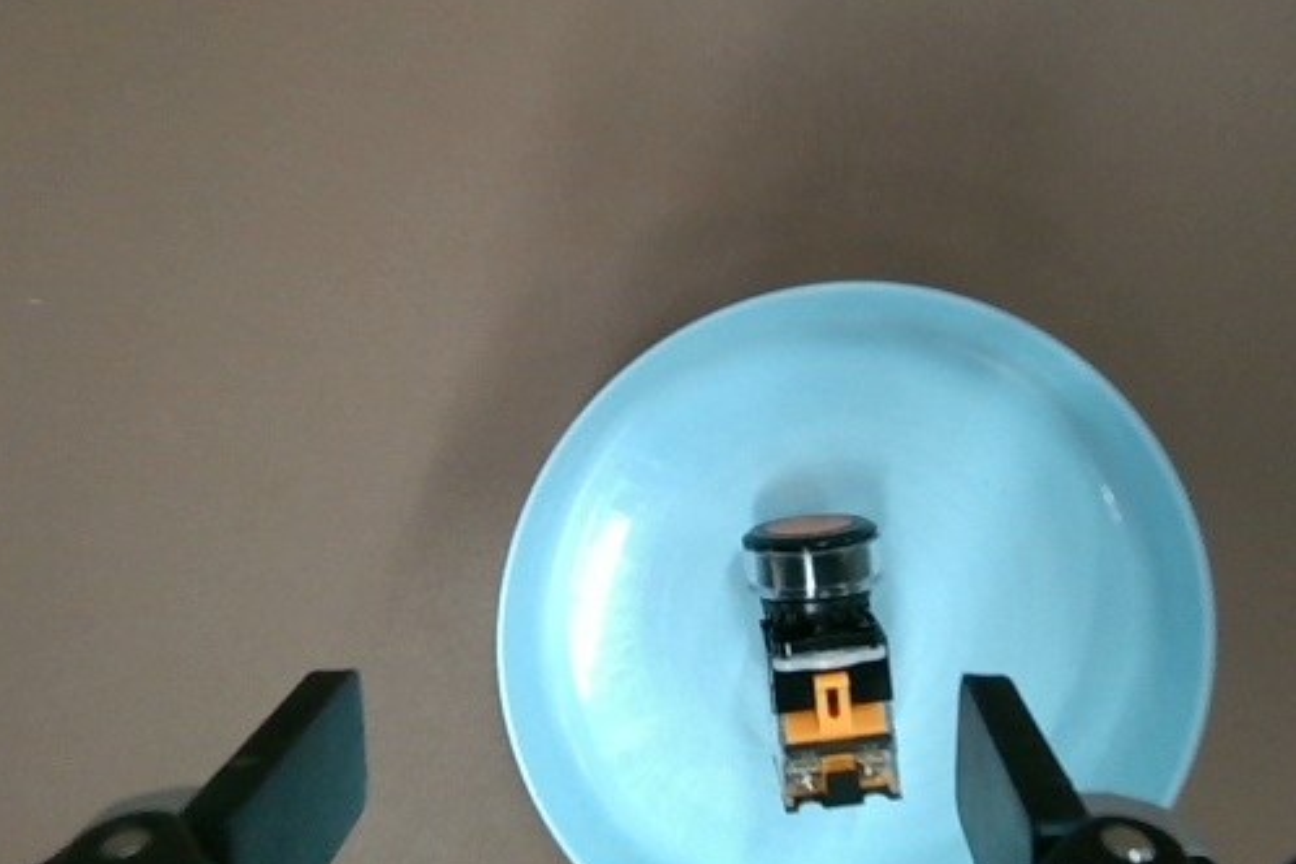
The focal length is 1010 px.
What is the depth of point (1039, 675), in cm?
27.1
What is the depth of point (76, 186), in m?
0.27
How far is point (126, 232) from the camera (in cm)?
27.0
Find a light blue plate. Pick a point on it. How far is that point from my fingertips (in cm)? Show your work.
Where the fingertips would meet: at (663, 730), depth ≈ 16.4 cm
Light blue plate: at (917, 409), depth ≈ 26.6 cm
Ahead = object depth - fingertip depth = 26.6 - 16.4 = 10.2 cm
Right of the fingertips ≈ 6.1 cm
Down from the fingertips ≈ -4.6 cm
Distance = sqrt(ahead^2 + right^2 + down^2) = sqrt(10.2^2 + 6.1^2 + (-4.6)^2) = 12.7 cm
